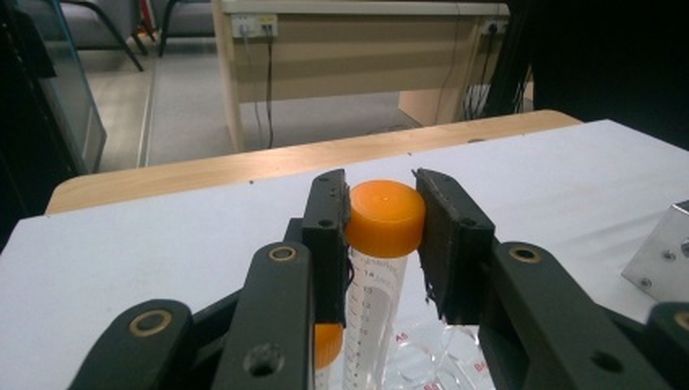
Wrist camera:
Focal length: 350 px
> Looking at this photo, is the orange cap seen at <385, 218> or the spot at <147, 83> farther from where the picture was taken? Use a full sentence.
Checking the orange cap seen at <385, 218> against the spot at <147, 83>, the farther from the camera turns out to be the spot at <147, 83>.
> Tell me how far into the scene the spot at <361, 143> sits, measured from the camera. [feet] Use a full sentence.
The spot at <361, 143> sits 1.7 ft from the camera.
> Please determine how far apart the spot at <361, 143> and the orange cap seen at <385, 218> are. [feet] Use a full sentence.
A string stretched from the spot at <361, 143> to the orange cap seen at <385, 218> would measure 1.4 ft.
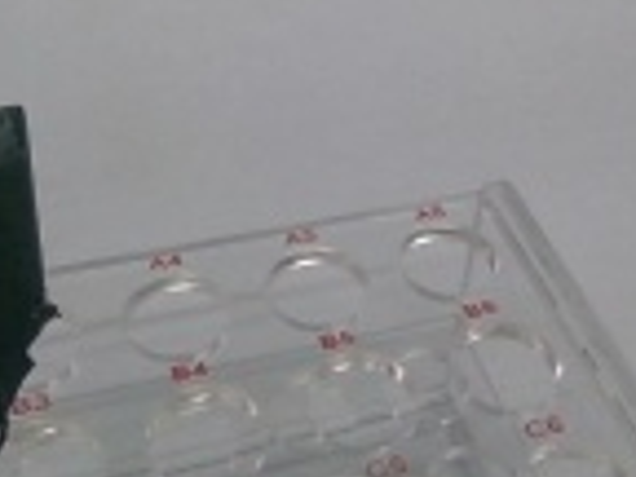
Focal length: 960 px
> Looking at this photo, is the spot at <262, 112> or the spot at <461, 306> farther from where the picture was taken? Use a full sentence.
Checking the spot at <262, 112> against the spot at <461, 306>, the farther from the camera turns out to be the spot at <262, 112>.
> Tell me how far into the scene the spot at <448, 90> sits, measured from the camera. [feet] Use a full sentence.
The spot at <448, 90> sits 1.1 ft from the camera.
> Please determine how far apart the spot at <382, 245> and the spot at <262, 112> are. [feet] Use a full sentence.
A string stretched from the spot at <382, 245> to the spot at <262, 112> would measure 0.5 ft.
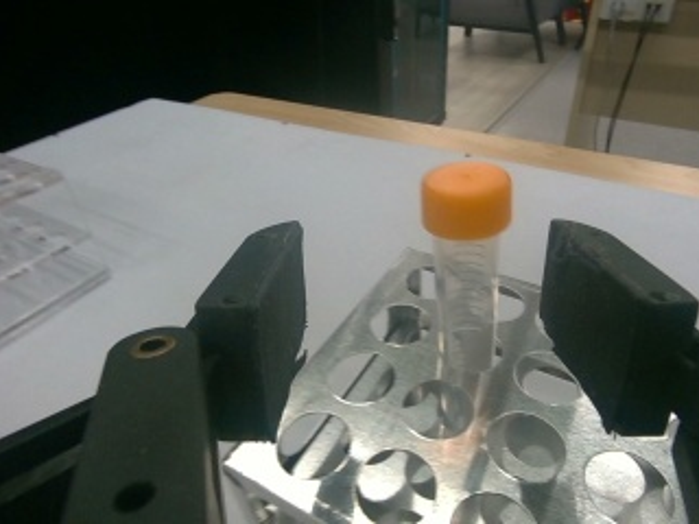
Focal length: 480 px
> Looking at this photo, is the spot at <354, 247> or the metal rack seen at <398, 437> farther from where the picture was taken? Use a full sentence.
Checking the spot at <354, 247> against the metal rack seen at <398, 437>, the farther from the camera turns out to be the spot at <354, 247>.
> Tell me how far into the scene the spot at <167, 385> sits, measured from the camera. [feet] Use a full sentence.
The spot at <167, 385> sits 0.2 ft from the camera.
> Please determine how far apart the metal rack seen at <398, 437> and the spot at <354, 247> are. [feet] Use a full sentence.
A string stretched from the metal rack seen at <398, 437> to the spot at <354, 247> would measure 0.7 ft.
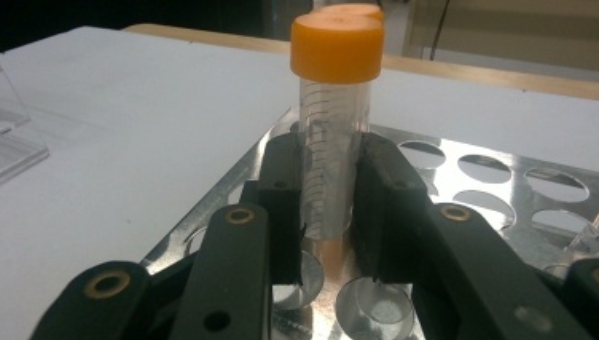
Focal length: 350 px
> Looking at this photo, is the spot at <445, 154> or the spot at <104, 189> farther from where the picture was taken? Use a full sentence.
Checking the spot at <445, 154> against the spot at <104, 189>, the farther from the camera turns out to be the spot at <104, 189>.
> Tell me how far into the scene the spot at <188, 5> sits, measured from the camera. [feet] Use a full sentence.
The spot at <188, 5> sits 4.4 ft from the camera.
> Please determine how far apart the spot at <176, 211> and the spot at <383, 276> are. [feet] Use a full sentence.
A string stretched from the spot at <176, 211> to the spot at <383, 276> would measure 0.5 ft.
